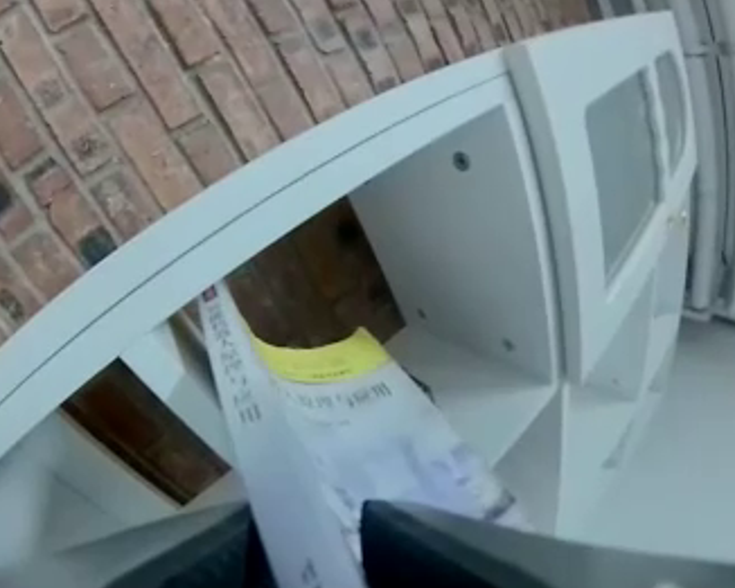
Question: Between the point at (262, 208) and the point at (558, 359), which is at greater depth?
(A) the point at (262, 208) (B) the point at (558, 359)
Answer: (B) the point at (558, 359)

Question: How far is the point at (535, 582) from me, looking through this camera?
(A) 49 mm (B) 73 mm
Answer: (A) 49 mm

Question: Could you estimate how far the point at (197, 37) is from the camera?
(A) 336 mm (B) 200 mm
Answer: (A) 336 mm

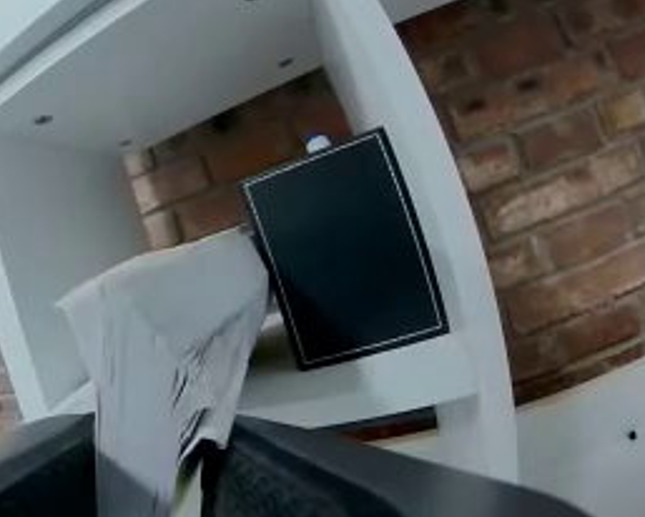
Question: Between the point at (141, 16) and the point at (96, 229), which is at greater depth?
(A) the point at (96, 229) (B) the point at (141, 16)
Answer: (A) the point at (96, 229)

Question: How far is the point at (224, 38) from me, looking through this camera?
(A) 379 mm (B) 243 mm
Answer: (B) 243 mm

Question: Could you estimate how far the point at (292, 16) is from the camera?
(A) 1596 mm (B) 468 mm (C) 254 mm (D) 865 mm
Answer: (C) 254 mm

